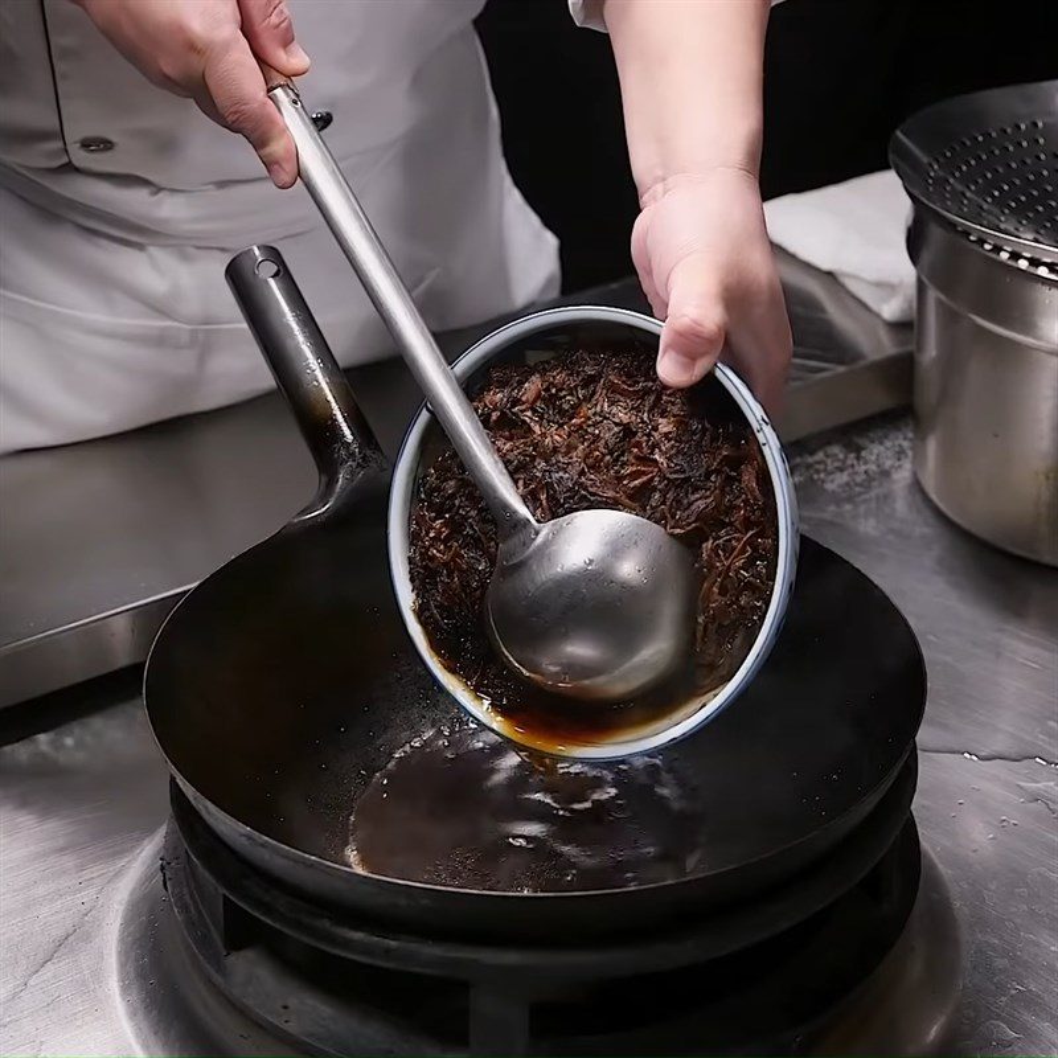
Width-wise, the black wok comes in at 14.7 in.
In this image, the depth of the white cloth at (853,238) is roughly 60.7 in.
